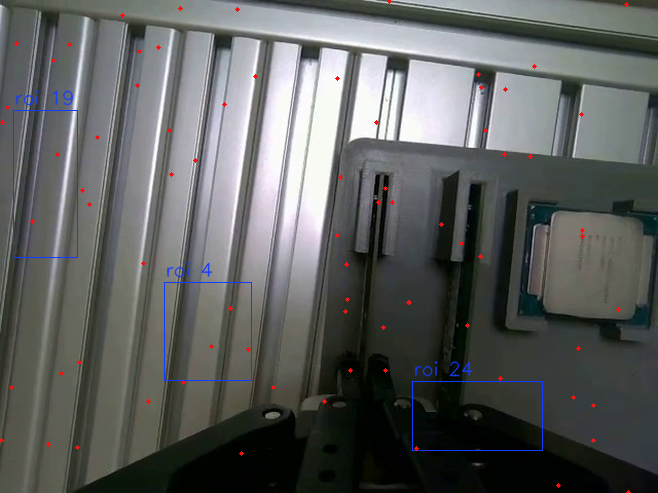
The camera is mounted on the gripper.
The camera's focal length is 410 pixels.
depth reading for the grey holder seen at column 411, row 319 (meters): 0.18
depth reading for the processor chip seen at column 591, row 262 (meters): 0.17
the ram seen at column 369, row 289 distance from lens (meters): 0.18
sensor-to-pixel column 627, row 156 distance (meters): 0.19
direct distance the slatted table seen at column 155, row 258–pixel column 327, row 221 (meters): 0.08
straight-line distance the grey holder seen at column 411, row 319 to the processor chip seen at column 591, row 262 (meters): 0.08
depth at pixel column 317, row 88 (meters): 0.19
